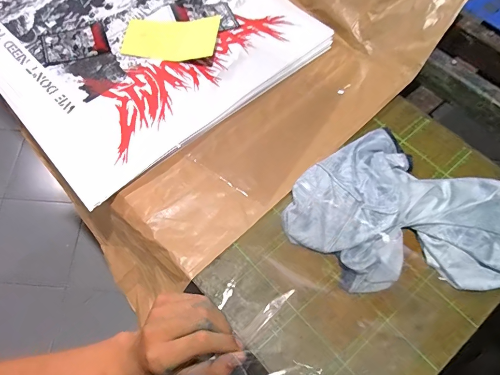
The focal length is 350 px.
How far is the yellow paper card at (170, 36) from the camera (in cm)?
78.4
